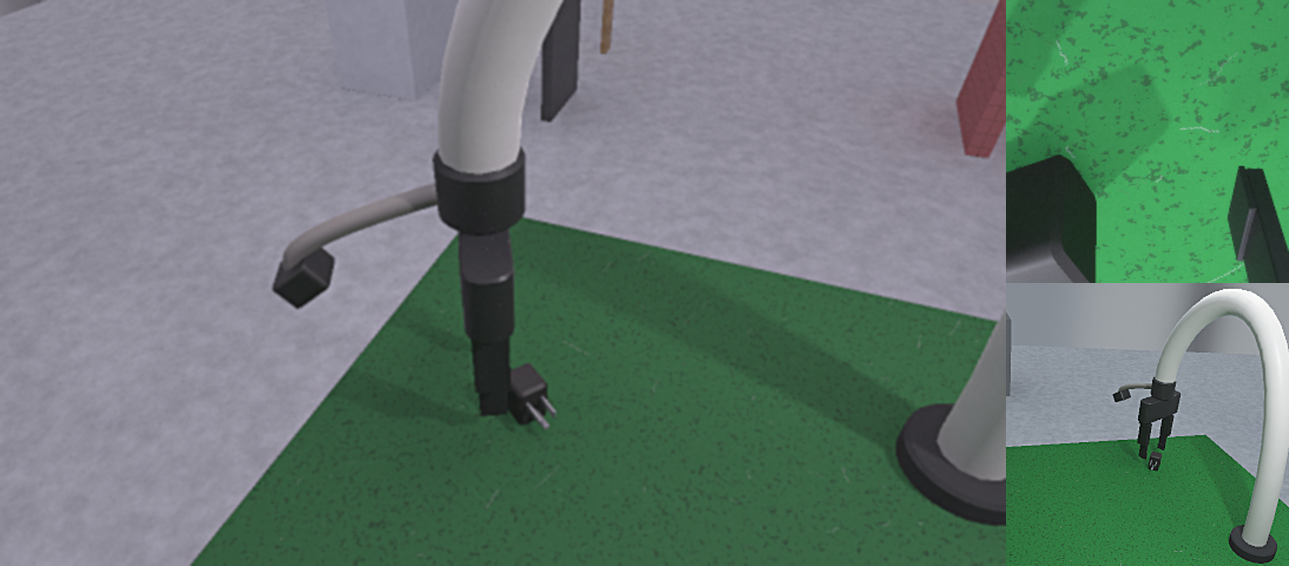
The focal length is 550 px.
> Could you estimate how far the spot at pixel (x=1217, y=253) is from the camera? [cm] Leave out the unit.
21.2
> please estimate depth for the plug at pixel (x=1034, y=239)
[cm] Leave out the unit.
14.9
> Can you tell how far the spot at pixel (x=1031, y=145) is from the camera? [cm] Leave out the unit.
17.0
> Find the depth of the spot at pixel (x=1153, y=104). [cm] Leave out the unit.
16.2
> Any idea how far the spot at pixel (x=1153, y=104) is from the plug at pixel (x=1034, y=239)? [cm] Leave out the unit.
5.0
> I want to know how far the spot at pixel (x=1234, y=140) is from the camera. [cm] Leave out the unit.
17.4
